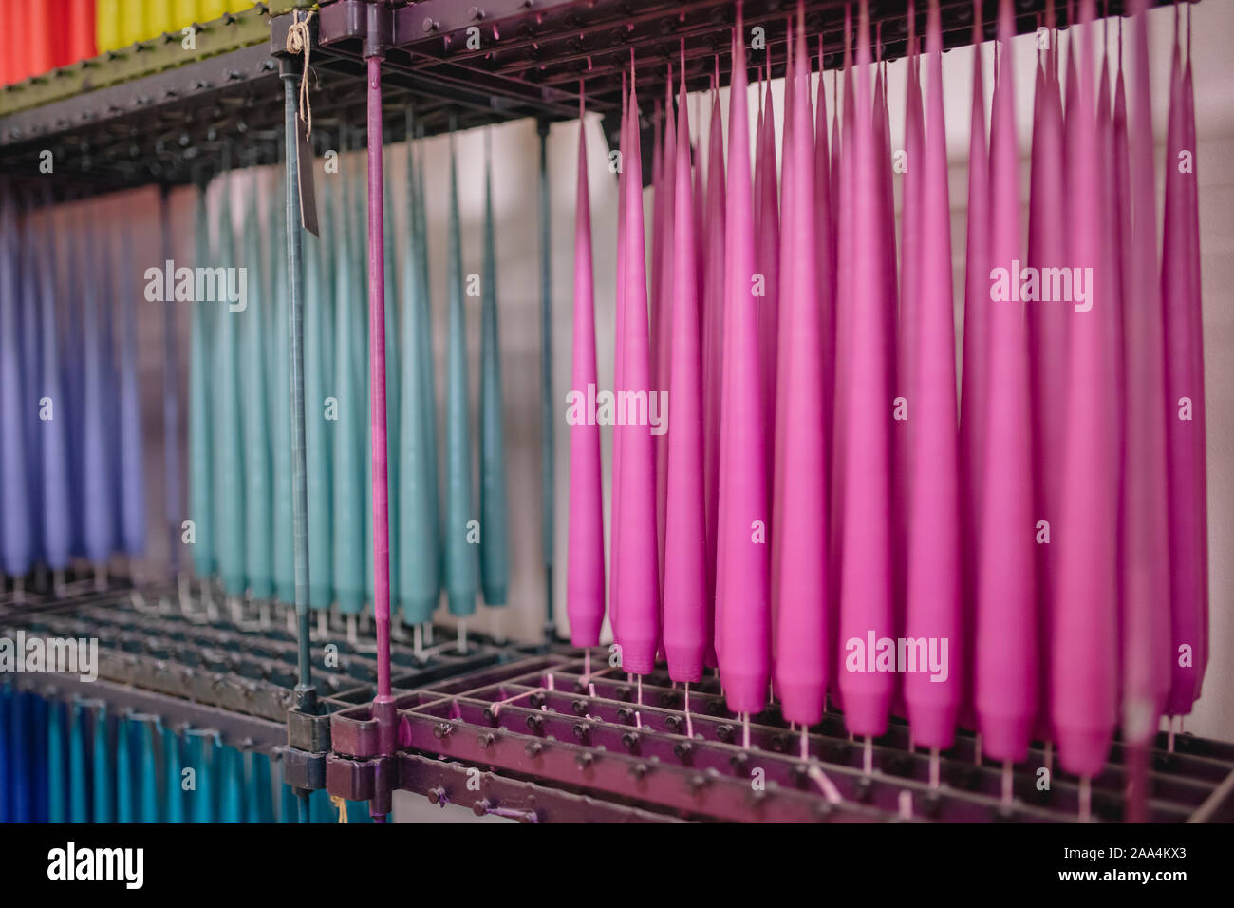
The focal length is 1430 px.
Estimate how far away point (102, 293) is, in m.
1.06
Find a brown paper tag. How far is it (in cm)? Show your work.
Location: (307, 180)
Edges: (297, 116), (313, 235)
Size in pixels = sqrt((313 - 297)^2 + (235 - 116)^2) = 120 px
Actual size ≈ 6.1 cm
Distance from the camera = focal length * actual size / size in pixels = 1430 * 6.1 / 120 = 72.7 cm
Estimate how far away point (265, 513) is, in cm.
90.7
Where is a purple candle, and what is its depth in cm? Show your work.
Location: (585, 432)
Edges: (580, 86), (585, 645)
Size in pixels = sqrt((585 - 580)^2 + (645 - 86)^2) = 559 px
Actual size ≈ 28.3 cm
Distance from the camera = focal length * actual size / size in pixels = 1430 * 28.3 / 559 = 72.4 cm
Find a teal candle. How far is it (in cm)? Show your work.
Location: (416, 440)
Edges: (408, 128), (420, 621)
Size in pixels = sqrt((420 - 408)^2 + (621 - 128)^2) = 493 px
Actual size ≈ 28.2 cm
Distance from the camera = focal length * actual size / size in pixels = 1430 * 28.2 / 493 = 81.8 cm
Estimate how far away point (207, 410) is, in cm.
97.6
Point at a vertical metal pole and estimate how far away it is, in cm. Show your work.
Location: (299, 406)
Edges: (287, 60), (305, 820)
Size in pixels = sqrt((305 - 287)^2 + (820 - 60)^2) = 760 px
Actual size ≈ 38.8 cm
Distance from the camera = focal length * actual size / size in pixels = 1430 * 38.8 / 760 = 73.0 cm
